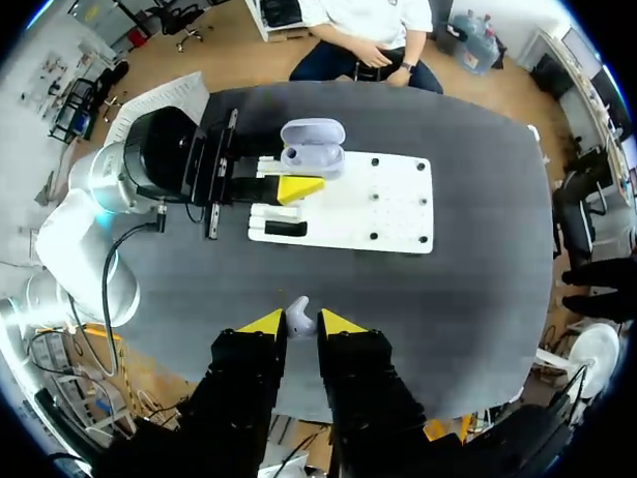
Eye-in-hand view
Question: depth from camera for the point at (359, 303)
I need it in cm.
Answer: 32.7 cm

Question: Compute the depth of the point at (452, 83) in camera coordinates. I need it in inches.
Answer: 43.2 in

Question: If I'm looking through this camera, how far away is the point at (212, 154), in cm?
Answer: 17.1 cm

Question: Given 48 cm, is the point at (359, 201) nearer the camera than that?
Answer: Yes

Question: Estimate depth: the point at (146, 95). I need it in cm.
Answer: 35.5 cm

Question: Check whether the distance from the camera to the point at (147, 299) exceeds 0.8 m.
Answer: No

